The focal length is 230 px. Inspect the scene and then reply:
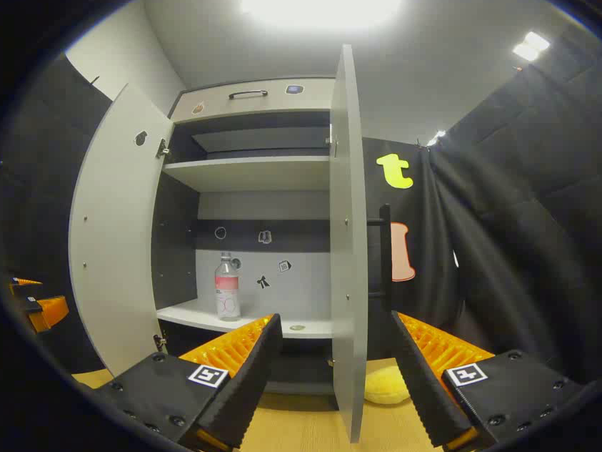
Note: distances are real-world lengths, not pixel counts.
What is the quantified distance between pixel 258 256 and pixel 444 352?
30.19 inches

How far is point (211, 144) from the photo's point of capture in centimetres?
78.6

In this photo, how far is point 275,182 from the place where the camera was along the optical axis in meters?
0.746

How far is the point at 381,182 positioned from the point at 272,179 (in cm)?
65.3

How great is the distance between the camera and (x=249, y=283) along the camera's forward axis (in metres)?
0.803

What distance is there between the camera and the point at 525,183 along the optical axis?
1.782ft

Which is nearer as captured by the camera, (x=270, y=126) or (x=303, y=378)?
(x=303, y=378)

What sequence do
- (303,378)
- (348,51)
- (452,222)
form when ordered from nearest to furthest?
1. (348,51)
2. (303,378)
3. (452,222)

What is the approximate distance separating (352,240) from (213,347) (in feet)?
0.604

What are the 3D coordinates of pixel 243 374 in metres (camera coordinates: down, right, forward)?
(0.075, -0.029, 0.081)

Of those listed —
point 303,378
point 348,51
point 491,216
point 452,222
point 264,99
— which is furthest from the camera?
point 452,222

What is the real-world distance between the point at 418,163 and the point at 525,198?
2.357 feet

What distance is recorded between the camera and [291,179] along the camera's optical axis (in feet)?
2.350

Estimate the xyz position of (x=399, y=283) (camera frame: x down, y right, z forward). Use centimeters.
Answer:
(30.7, 44.7, 95.8)

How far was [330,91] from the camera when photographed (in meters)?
0.580

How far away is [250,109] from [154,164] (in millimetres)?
333

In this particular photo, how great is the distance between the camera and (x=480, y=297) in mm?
731

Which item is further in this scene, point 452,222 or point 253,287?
point 452,222

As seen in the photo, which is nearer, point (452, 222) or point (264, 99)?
point (264, 99)

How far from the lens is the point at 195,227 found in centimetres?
84.0

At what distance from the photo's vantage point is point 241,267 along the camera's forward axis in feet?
2.664

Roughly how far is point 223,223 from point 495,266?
112.5 cm

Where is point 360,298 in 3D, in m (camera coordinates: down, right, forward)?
(0.089, 0.062, 0.228)
